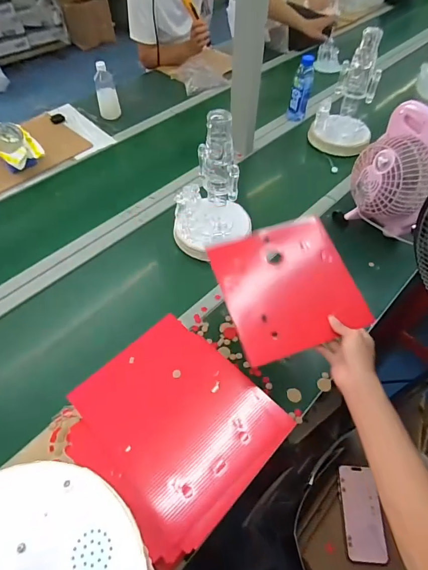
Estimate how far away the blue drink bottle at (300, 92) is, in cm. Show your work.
Edges: (309, 54), (294, 121)
Actual size across the view ~ 25.9 cm
Size in the image = sqrt((309 - 294)**2 + (121 - 54)**2) = 69 px
Focal length ~ 350 px
Distance from the camera = focal length * actual size / size in the image = 350 * 25.9 / 69 = 131.4 cm
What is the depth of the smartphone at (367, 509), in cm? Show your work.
Edges: (355, 466), (369, 563)
Actual size across the view ~ 18.3 cm
Size in the image = sqrt((369 - 355)**2 + (563 - 466)**2) = 98 px
Distance from the camera = focal length * actual size / size in the image = 350 * 18.3 / 98 = 65.4 cm
